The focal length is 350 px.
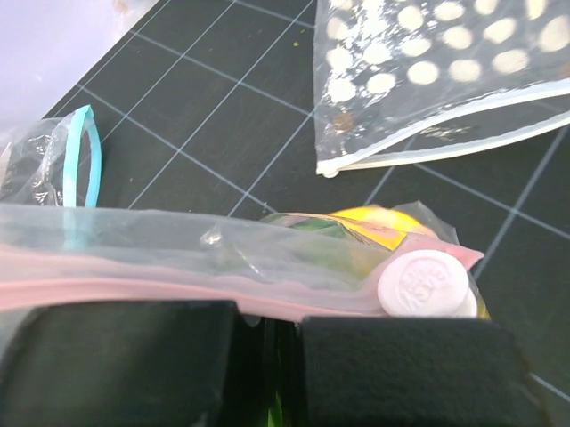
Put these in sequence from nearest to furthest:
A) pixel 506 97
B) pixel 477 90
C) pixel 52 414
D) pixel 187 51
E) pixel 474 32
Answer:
pixel 52 414, pixel 506 97, pixel 477 90, pixel 474 32, pixel 187 51

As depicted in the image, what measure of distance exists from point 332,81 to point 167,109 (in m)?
0.197

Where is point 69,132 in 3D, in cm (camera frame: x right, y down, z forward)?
(-23.0, -8.5, 36.6)

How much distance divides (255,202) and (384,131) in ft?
0.453

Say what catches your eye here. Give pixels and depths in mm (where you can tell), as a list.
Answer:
- blue zip [81,151]: 384 mm
- slider [423,281]: 65 mm
- zipper [179,285]

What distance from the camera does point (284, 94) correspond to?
1.254 ft

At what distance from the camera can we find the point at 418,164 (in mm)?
315

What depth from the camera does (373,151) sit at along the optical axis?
30.7 centimetres

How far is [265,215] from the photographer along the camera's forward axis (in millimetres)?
329

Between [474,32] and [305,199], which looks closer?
[305,199]

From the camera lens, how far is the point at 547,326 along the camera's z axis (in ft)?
0.802

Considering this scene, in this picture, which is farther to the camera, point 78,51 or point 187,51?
point 78,51

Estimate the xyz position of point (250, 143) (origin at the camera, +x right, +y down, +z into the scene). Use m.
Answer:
(-0.038, -0.073, 0.367)

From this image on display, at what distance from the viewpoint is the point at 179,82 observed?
0.429 m

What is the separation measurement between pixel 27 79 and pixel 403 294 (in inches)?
23.47

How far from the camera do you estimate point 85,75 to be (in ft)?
1.570

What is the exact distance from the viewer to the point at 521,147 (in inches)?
11.77

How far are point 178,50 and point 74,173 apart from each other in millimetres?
213
